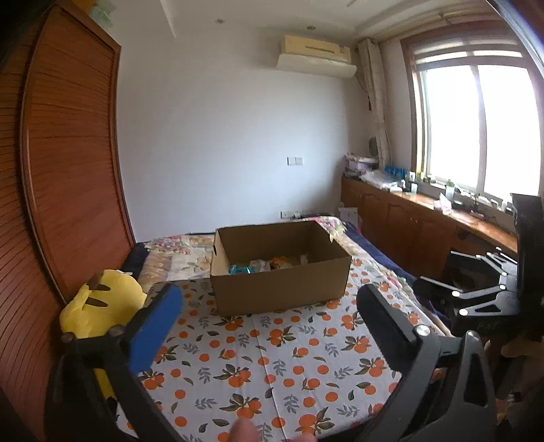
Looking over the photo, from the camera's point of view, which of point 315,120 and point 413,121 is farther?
point 315,120

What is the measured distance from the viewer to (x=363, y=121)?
2.135m

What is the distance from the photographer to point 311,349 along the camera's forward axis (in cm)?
34.6

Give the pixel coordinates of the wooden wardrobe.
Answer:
[61, 190]

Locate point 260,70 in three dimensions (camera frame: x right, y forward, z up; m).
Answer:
(-0.105, 1.705, 1.576)

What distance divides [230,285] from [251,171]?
72.03 inches

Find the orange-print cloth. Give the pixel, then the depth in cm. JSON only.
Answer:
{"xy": [272, 360], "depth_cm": 32.6}

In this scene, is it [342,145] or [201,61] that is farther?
[342,145]

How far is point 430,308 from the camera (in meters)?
0.650

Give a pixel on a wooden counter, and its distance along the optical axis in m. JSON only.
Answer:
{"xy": [425, 218], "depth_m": 1.223}

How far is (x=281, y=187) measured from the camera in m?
2.232

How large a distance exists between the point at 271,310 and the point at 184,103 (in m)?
2.034

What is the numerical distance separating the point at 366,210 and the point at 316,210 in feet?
2.062

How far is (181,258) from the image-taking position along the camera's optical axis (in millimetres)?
1126

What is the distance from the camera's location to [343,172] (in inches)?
90.93

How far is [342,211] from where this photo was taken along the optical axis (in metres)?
2.202

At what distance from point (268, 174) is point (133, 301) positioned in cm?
183.3

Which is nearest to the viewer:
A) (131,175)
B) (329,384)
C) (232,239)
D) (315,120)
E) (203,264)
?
(329,384)

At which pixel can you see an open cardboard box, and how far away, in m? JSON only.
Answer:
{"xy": [282, 282], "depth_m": 0.417}

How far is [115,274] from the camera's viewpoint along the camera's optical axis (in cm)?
55.8

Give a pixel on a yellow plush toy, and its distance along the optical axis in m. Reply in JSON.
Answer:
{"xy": [102, 303], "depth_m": 0.468}

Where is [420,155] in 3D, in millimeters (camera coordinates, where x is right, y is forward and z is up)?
(1452, 1564, 679)
